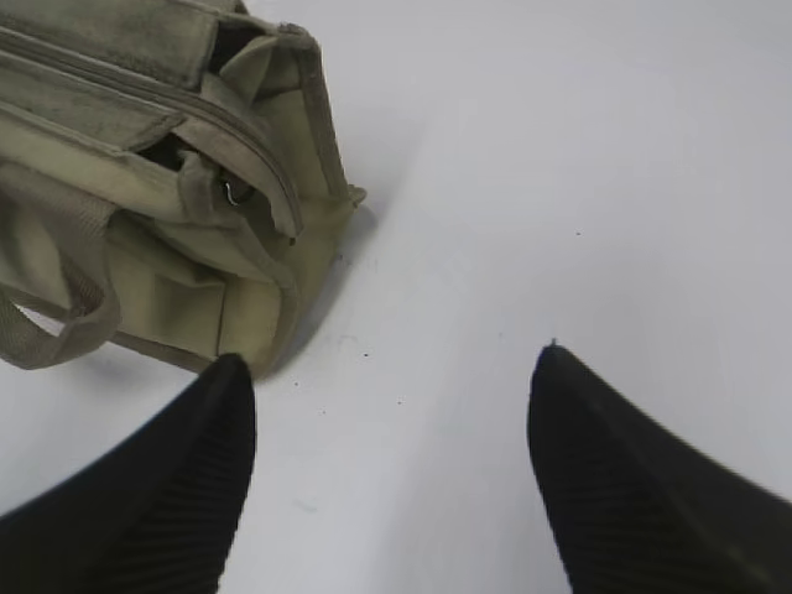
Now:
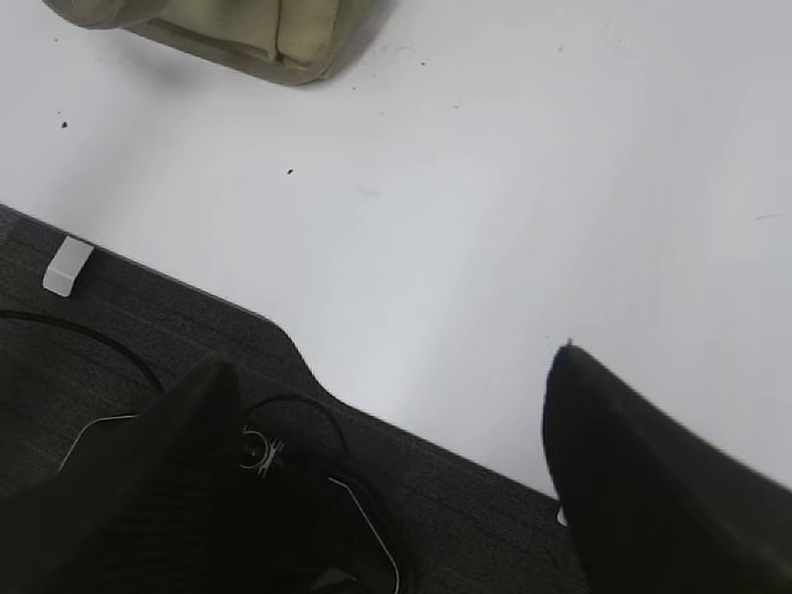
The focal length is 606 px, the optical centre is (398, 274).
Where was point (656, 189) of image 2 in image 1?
hidden
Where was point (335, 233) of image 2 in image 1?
[277, 556]
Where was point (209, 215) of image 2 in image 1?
hidden
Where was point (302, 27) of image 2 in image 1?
[243, 336]
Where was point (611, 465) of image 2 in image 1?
on the gripper
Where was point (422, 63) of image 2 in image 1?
[365, 353]
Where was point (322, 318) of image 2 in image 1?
out of view
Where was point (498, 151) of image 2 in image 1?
[444, 450]
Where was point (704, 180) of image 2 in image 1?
hidden
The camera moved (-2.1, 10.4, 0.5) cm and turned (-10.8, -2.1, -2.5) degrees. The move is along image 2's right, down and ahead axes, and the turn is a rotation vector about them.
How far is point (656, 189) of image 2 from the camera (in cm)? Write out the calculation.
Match in image 1: hidden, so can't triangulate
Depth ≈ 33.4 cm
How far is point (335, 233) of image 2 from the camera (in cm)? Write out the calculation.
Match in image 1: (277, 556)
Lens distortion: small
With the camera's turn undone = (277, 556) rotated by (10.8, 2.1, 2.5) degrees = (298, 421)
Parallax in y = 421 - 233 = 188 px
Pixels from centre = 421 - 274 = 147 px
Depth = (focal length × move down - pixels from centre × move ahead) / parallax = (606 × 10.4 - 147 × 0.5) / 188 = (6302.4 - 73.5) / 188 = 6228.9 / 188 = 33.1 cm
